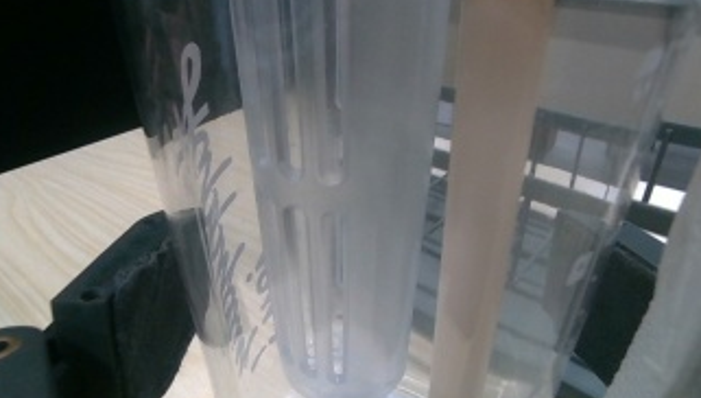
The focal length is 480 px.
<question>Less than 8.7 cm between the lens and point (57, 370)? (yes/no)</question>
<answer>yes</answer>
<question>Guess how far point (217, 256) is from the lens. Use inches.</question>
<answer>Point (217, 256) sits about 3.0 in away.</answer>
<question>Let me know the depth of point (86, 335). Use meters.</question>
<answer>That's 0.065 m.</answer>
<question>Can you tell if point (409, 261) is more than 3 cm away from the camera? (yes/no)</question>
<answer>yes</answer>
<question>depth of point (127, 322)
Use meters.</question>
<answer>Around 0.068 m.</answer>
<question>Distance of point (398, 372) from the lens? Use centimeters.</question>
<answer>It's roughly 8.1 cm from the lens.</answer>
